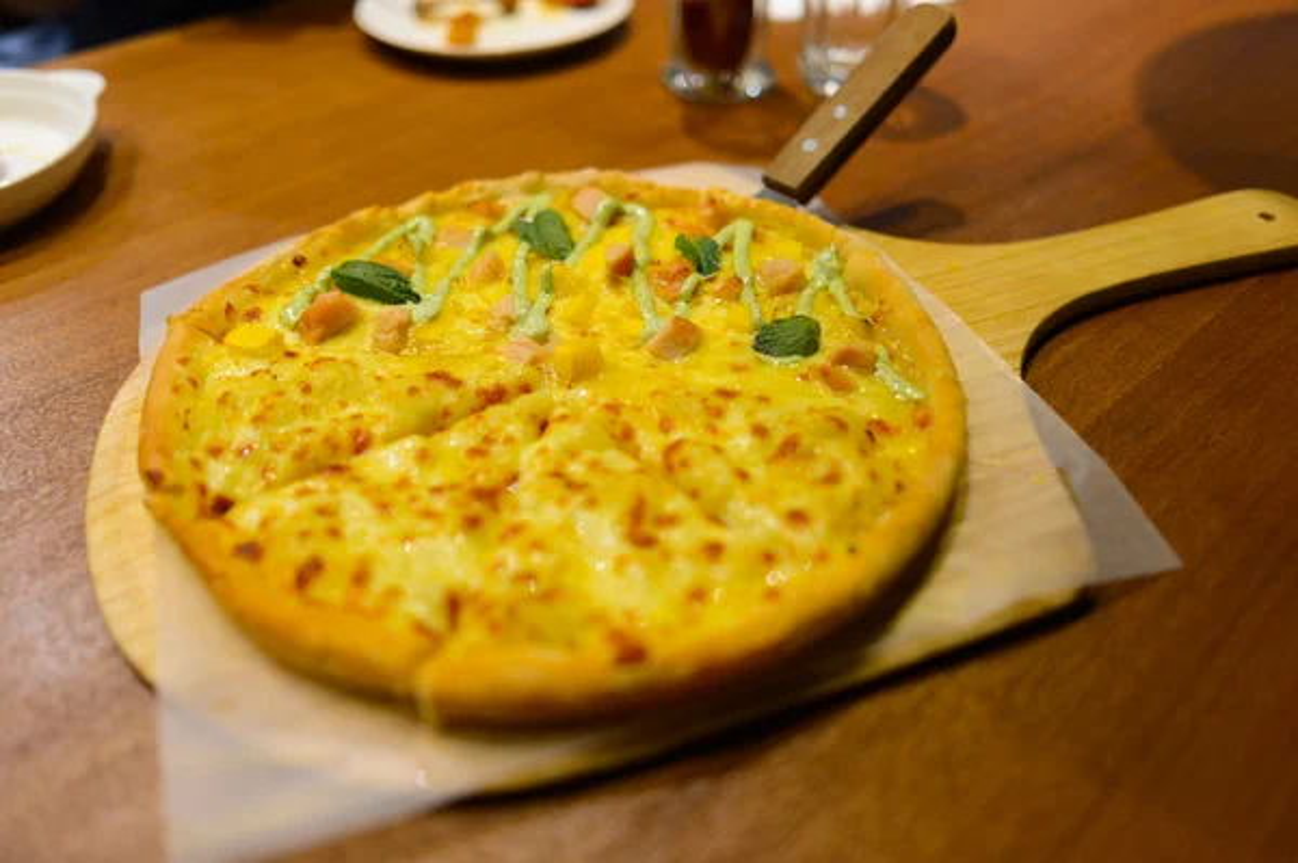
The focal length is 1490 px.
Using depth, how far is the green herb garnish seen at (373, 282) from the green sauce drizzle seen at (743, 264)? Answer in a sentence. In the real scene, the green herb garnish seen at (373, 282) and the green sauce drizzle seen at (743, 264) are separated by 6.2 inches, point to point.
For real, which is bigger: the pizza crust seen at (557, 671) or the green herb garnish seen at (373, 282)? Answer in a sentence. Of the pizza crust seen at (557, 671) and the green herb garnish seen at (373, 282), the object with the longer maximum extent is the pizza crust.
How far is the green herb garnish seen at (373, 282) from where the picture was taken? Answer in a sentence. From the lens, the green herb garnish seen at (373, 282) is about 24.7 inches away.
